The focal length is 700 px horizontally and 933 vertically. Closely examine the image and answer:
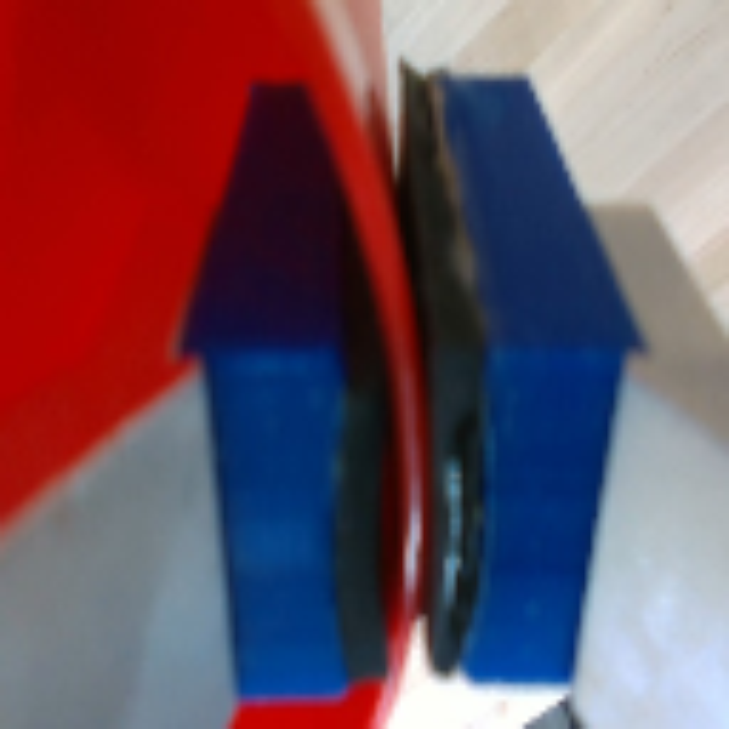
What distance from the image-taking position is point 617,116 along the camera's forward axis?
48.2 centimetres

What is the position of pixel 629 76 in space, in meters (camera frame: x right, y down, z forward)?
(0.174, -0.141, 0.469)

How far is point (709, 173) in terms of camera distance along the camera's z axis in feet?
1.671

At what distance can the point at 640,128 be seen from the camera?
0.487 meters

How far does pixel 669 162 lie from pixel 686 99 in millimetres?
35

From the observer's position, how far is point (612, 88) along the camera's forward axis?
47.2cm

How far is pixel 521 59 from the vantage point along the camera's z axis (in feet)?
1.503

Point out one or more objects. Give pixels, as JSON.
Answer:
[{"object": "red cup wall", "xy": [145, 202]}]

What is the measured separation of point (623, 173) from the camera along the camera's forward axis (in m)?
0.501

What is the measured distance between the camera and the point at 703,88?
18.83 inches

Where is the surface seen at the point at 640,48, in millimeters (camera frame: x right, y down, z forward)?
(179, -153, 461)

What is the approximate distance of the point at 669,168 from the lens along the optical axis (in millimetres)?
503
